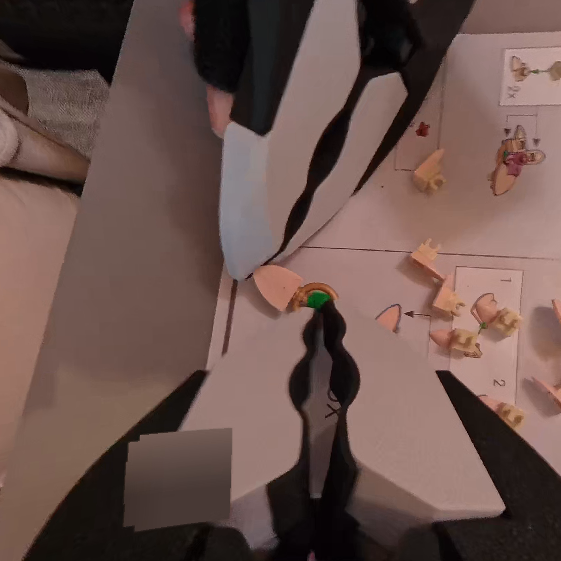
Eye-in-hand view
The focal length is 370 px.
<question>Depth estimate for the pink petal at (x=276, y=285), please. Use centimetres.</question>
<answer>15.1 centimetres.</answer>
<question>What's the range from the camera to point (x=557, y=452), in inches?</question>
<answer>4.4 inches.</answer>
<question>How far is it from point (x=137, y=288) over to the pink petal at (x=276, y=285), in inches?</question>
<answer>2.7 inches.</answer>
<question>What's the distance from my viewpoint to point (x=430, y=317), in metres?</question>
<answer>0.139 metres.</answer>
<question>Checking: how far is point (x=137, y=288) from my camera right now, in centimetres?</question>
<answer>18.0 centimetres.</answer>
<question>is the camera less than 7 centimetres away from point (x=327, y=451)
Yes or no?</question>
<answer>No.</answer>
